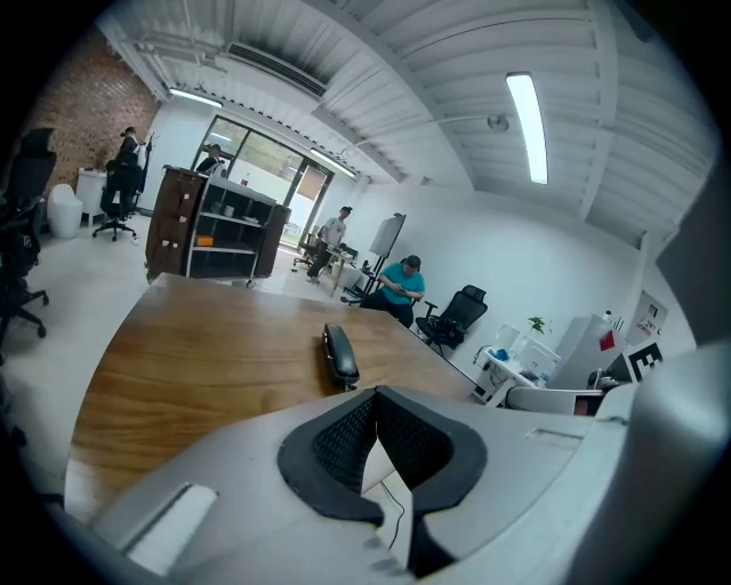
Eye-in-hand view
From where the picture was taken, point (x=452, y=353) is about 81.7 in away.
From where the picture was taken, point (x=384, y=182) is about 141.2 in away.
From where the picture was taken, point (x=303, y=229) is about 162.2 in away.
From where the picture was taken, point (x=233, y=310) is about 14.1 in away.
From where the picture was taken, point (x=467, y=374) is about 74.3 in away.
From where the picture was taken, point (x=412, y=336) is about 29.9 in away.
